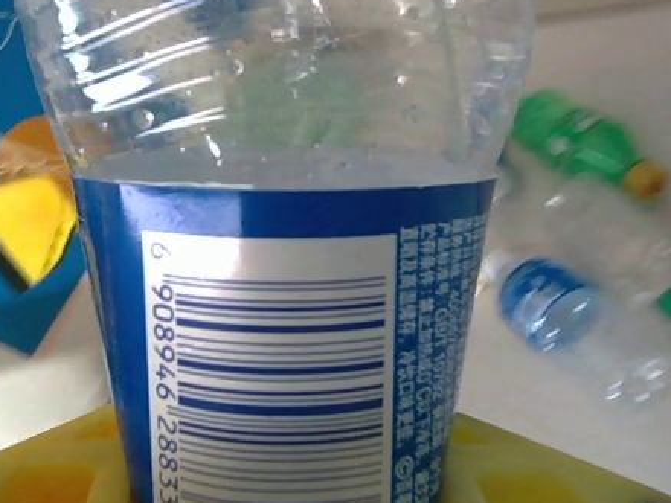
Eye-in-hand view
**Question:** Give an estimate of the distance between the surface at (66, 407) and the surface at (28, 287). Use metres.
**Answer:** 0.60m

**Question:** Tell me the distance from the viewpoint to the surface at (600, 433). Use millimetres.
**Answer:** 457mm

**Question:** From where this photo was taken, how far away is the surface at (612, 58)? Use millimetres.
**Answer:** 623mm

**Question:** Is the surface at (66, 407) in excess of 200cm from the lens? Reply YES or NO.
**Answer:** NO

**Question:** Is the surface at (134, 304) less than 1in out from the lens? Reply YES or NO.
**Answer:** NO

